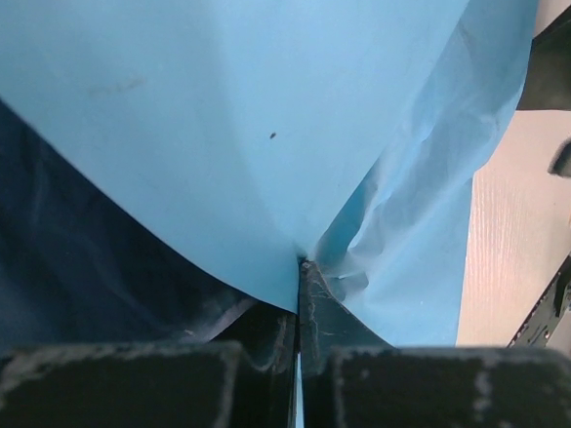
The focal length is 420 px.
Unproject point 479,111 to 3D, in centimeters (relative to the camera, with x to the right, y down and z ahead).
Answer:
(9.2, -4.8, 19.4)

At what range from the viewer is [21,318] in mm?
100

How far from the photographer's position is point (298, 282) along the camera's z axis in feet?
0.399

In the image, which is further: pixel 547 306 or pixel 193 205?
pixel 547 306

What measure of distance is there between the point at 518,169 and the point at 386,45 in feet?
0.589

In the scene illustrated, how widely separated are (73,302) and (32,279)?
0.43 inches

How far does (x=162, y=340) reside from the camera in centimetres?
12.3

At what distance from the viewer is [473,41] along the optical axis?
0.179m

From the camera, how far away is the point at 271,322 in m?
0.089

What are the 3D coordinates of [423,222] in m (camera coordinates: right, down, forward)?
(0.063, 0.004, 0.189)

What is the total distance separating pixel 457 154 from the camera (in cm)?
19.2

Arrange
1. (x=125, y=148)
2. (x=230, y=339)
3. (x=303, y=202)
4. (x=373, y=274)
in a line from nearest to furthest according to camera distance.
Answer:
(x=230, y=339) < (x=125, y=148) < (x=303, y=202) < (x=373, y=274)

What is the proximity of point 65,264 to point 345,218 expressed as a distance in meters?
0.094

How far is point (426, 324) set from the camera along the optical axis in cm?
23.2

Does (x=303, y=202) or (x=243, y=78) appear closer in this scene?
(x=243, y=78)

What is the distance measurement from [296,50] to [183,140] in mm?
46

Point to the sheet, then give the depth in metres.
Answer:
(229, 130), 0.119 metres

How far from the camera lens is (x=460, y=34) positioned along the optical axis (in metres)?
0.173
